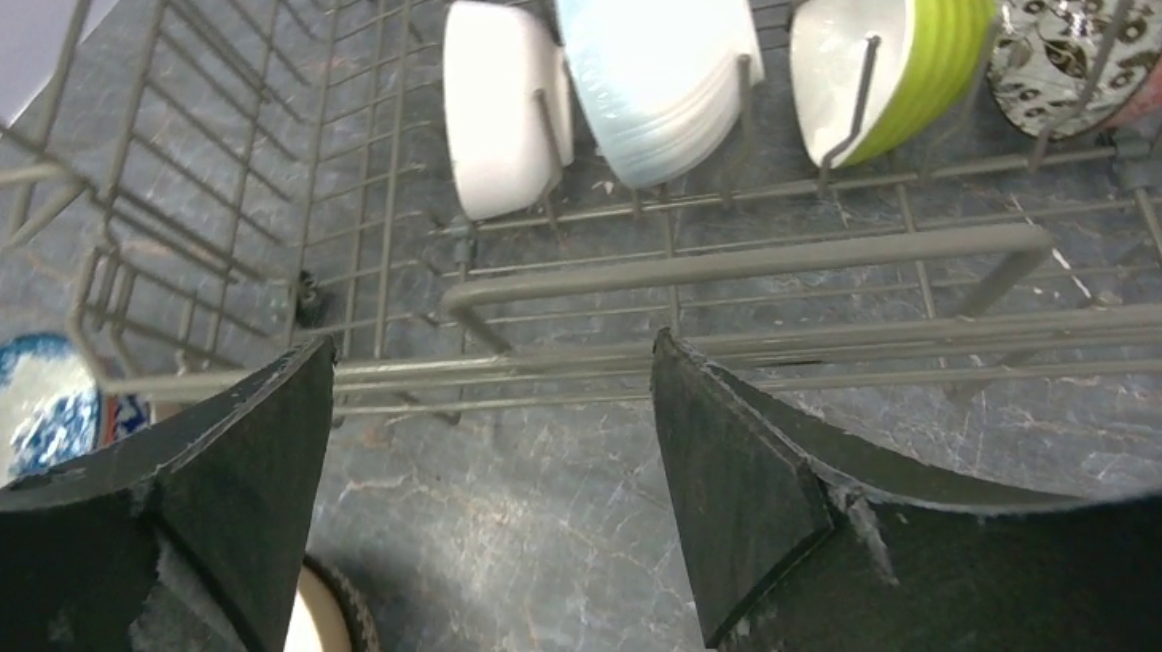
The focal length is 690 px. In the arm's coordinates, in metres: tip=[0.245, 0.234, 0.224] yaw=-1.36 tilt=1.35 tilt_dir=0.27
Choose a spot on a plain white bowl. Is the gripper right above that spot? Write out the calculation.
Plain white bowl: at (500, 51)
Spot straight below the gripper: (622, 493)
Gap right in the picture ≈ -0.023 m
Gap up in the picture ≈ 0.171 m
Picture right, in the arm's axes = (cos(yaw), sin(yaw)) = (cos(-1.36), sin(-1.36)) = (0.209, -0.978)
Picture up, in the arm's axes = (-sin(yaw), cos(yaw)) = (0.978, 0.209)
Move = gap right × picture right + gap up × picture up = -0.023 × (0.209, -0.978) + 0.171 × (0.978, 0.209) = (0.162, 0.058) m
Goal = tip + move = (0.245, 0.234) + (0.162, 0.058) = (0.407, 0.292) m
Distance to move = √(0.162² + 0.058²) = 0.172 m
Lined up (within 0.02 m)? 0.172 ≥ 0.02, so no
